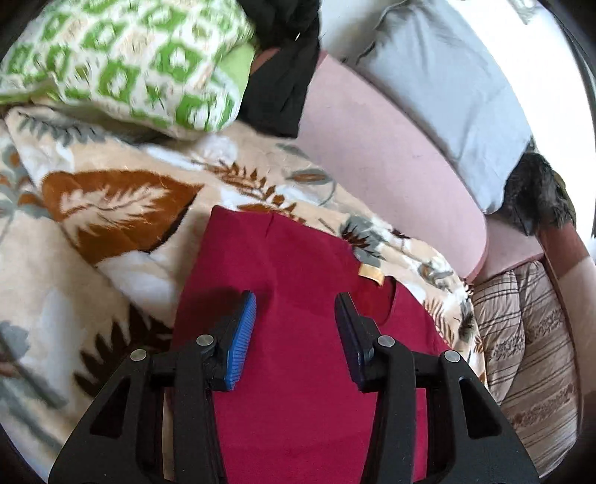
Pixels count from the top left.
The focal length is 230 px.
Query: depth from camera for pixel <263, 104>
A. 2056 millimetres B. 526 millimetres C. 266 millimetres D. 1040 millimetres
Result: C. 266 millimetres
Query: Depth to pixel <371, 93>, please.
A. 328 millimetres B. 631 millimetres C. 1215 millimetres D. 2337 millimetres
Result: A. 328 millimetres
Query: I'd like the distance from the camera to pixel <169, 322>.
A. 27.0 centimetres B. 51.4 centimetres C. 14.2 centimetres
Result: C. 14.2 centimetres
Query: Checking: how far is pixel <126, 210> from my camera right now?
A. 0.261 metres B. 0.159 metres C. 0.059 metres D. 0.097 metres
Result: B. 0.159 metres
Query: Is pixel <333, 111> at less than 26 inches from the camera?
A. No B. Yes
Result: B. Yes
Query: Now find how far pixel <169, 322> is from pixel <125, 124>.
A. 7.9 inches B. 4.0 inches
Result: A. 7.9 inches
